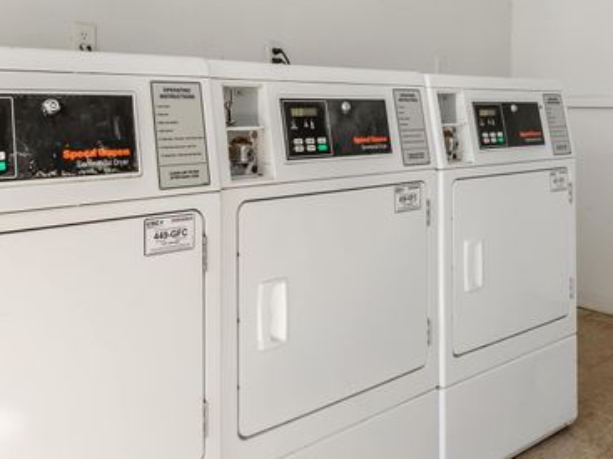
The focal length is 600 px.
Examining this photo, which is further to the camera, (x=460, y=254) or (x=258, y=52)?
(x=258, y=52)

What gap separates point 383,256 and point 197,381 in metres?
0.69

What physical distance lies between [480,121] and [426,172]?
317 millimetres

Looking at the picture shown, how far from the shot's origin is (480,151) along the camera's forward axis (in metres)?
2.04

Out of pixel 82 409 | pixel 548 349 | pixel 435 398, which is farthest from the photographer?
pixel 548 349

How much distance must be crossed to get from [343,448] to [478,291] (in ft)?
2.31

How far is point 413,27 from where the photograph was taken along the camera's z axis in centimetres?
326

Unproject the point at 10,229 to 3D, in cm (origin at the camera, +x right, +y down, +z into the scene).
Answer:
(-56, 0, 110)

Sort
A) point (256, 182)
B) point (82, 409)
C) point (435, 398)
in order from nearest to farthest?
point (82, 409) → point (256, 182) → point (435, 398)

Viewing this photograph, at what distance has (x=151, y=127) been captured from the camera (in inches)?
50.4

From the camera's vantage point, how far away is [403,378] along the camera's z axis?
6.26 feet

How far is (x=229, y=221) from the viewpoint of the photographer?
1.45m

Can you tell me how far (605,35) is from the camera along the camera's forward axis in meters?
3.66

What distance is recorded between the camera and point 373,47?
10.0 feet

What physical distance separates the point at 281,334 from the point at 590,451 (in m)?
1.51

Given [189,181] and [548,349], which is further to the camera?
[548,349]

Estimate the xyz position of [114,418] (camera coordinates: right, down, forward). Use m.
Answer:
(-0.41, 0.39, 1.28)

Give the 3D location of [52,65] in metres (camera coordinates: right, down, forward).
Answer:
(-0.51, -0.33, 1.14)

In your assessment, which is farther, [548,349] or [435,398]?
[548,349]

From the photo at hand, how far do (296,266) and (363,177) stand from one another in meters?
0.34

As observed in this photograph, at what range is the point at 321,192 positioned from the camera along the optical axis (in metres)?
1.64

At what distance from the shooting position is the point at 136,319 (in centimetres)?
129

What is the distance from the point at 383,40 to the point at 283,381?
210 cm
